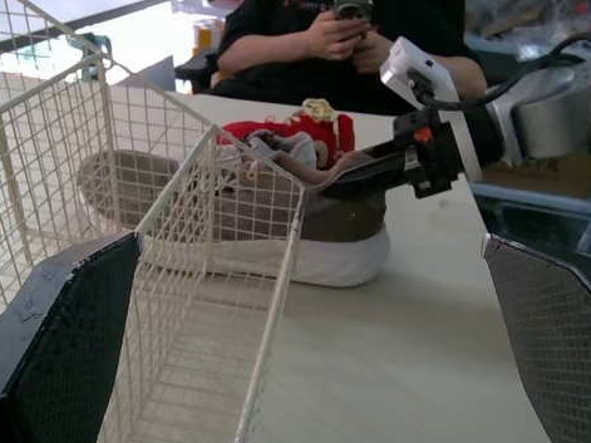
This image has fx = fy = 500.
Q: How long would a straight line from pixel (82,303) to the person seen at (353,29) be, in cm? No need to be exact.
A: approx 93 cm
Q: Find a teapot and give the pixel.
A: There isn't a teapot in this view.
